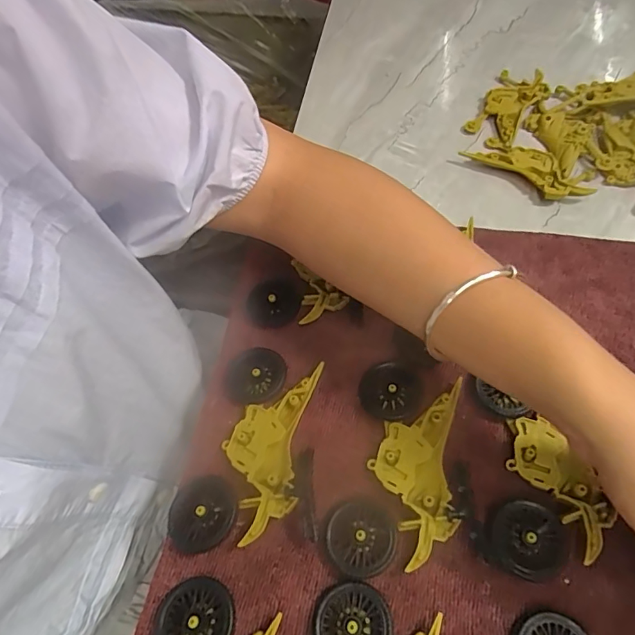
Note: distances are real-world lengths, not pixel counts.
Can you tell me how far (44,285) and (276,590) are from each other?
0.18 meters

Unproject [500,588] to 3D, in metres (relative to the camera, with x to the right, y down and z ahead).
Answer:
(0.092, 0.137, 0.231)

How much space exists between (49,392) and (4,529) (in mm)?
57

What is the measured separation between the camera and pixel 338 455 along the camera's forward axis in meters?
0.27

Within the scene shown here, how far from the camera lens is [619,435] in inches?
6.69

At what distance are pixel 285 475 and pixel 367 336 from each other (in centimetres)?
10.0

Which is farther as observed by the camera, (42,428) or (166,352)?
(166,352)

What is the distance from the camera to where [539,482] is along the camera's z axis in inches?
9.71

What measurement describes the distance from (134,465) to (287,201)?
187mm

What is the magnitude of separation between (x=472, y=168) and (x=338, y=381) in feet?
0.73

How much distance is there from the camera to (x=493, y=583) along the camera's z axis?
0.23 meters

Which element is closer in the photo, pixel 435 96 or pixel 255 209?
pixel 255 209

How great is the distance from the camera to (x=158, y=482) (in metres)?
0.32

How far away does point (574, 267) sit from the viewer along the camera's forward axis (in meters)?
0.32

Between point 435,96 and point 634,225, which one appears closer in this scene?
point 634,225

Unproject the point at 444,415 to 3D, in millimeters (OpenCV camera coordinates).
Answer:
(75, 58, 271)

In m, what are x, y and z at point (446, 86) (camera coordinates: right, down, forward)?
(0.125, -0.224, 0.443)

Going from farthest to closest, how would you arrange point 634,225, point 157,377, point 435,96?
point 435,96 > point 634,225 > point 157,377

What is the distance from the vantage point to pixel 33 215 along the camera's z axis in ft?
0.66

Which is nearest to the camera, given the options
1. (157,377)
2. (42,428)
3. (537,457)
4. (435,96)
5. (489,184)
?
(42,428)

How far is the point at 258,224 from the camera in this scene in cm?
26.7

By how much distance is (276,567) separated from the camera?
0.806 feet

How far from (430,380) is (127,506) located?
0.675ft
